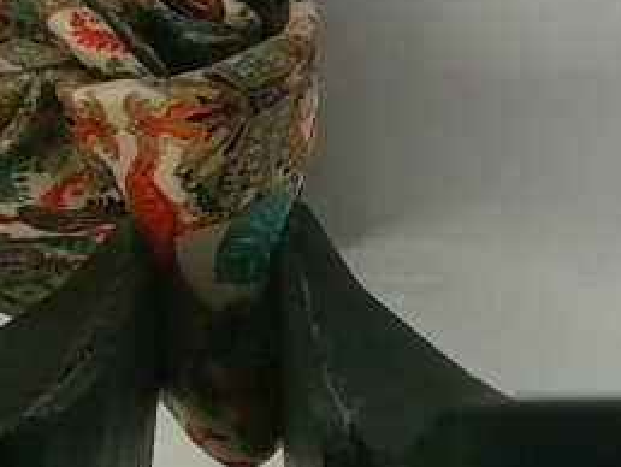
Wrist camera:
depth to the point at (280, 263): 12.1 centimeters
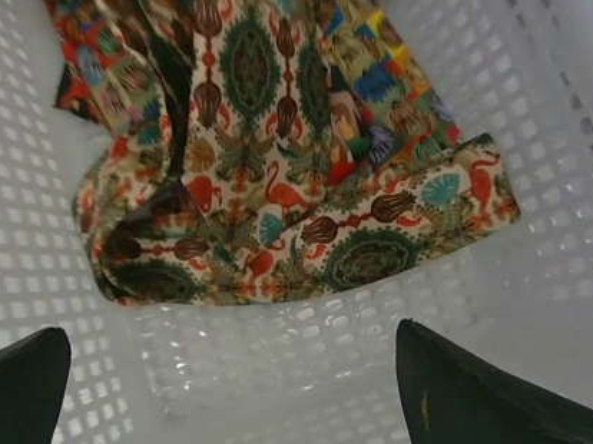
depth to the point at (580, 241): 25.7 centimeters
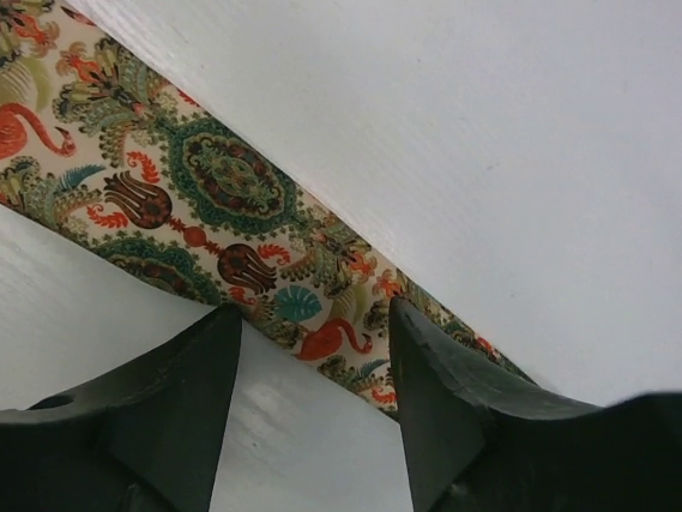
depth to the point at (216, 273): 14.4 centimeters
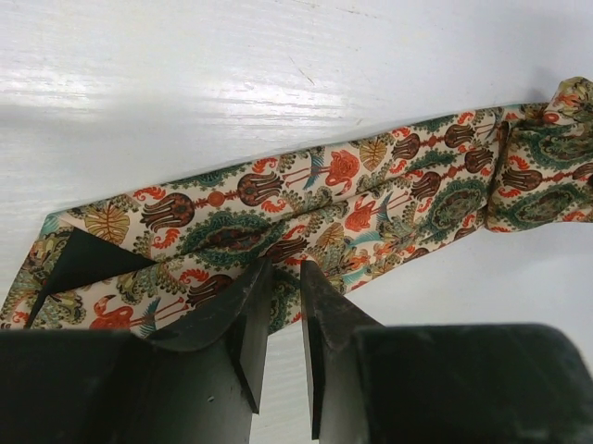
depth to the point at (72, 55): 11.2 centimeters
